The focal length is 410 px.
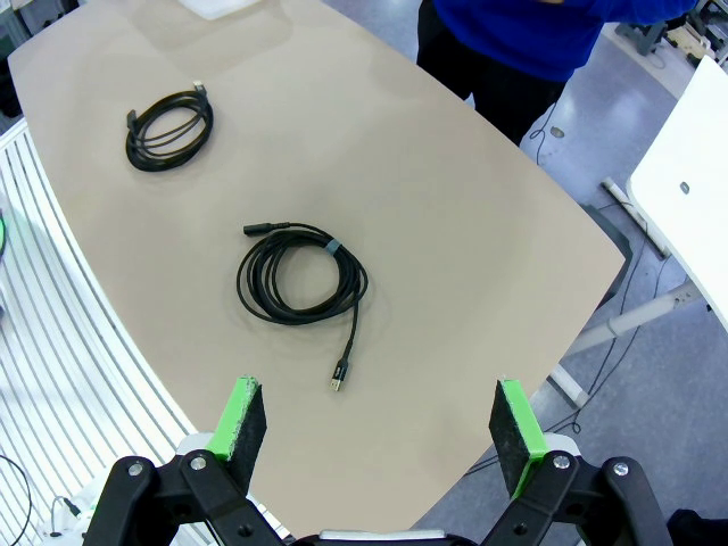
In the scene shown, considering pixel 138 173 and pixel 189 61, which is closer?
pixel 138 173

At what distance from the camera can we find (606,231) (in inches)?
45.46

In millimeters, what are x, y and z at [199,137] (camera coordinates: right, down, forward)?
(-230, -200, 519)

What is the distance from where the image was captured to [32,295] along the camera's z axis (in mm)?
564

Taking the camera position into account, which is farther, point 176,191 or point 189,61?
point 189,61

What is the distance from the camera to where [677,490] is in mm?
1276

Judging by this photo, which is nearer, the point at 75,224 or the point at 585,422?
the point at 75,224

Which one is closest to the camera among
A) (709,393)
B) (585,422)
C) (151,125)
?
(151,125)

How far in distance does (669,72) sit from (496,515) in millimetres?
3544

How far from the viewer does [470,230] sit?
534mm

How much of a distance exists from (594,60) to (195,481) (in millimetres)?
3094

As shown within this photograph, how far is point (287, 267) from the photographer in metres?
0.486

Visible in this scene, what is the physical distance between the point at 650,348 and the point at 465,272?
152.5cm

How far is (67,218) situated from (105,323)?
179 mm

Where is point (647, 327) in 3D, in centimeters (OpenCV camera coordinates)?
(126.3, 20.6, 152.6)

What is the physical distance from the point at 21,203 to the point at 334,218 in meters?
0.679

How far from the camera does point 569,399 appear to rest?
4.562ft

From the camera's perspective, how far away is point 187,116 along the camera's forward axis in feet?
1.804

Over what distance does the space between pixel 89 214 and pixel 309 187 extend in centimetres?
31.6

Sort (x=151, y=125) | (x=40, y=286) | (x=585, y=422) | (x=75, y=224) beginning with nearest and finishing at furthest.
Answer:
(x=75, y=224) → (x=151, y=125) → (x=40, y=286) → (x=585, y=422)

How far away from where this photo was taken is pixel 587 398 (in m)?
1.381

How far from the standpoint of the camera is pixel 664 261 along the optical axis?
5.492ft

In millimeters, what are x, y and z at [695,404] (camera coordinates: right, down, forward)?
(1559, 582, 1423)
